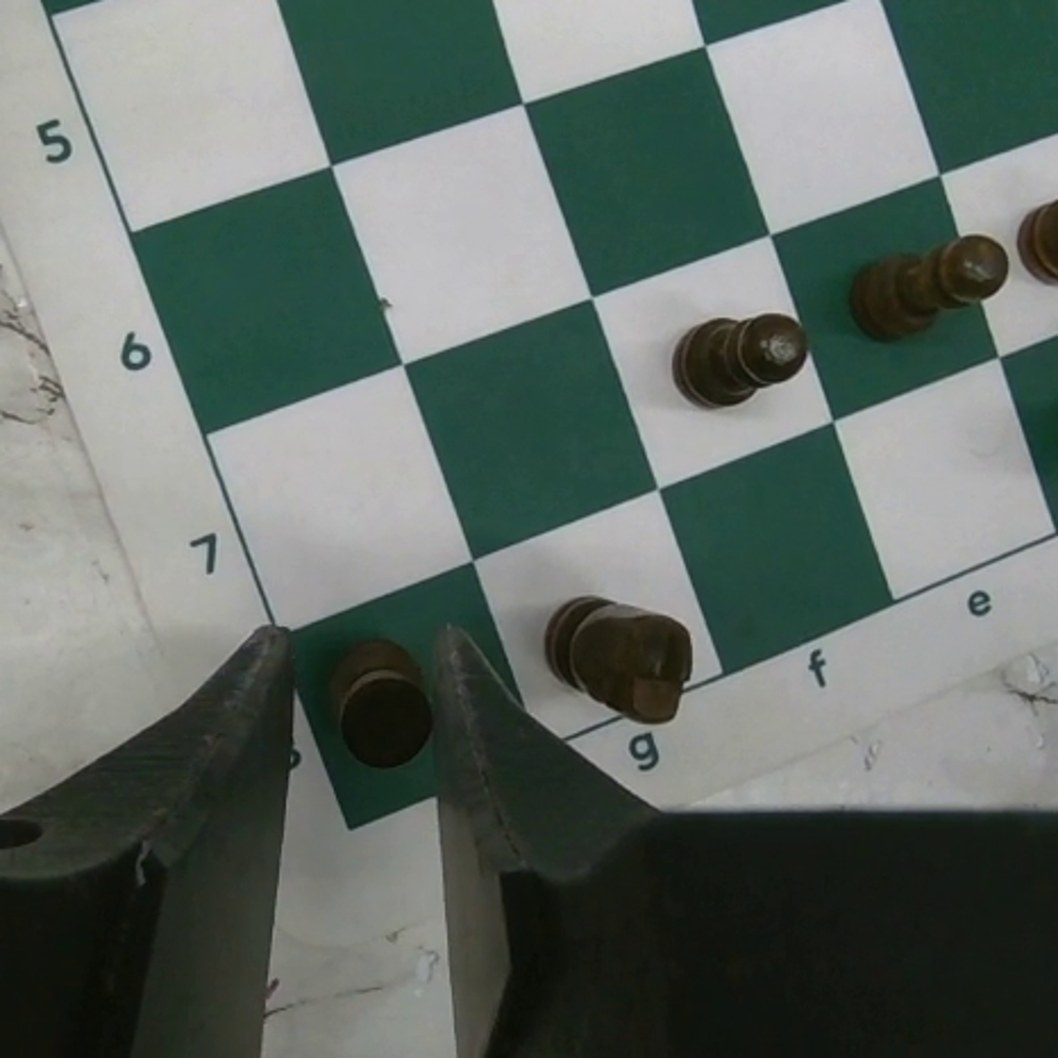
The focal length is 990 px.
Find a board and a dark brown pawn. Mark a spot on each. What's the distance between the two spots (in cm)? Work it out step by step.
Board: at (389, 194), depth ≈ 17.4 cm
Dark brown pawn: at (911, 287), depth ≈ 17.2 cm
Difference in the image plane ≈ 9.4 cm
Depth difference = 17.4 − 17.2 = 0.2 cm
Total distance = √(difference in the image plane² + depth difference²) = √(9.4² + 0.2²) = 9.4 cm
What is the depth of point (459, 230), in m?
0.18
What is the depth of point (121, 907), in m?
0.06
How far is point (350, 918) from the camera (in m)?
0.17
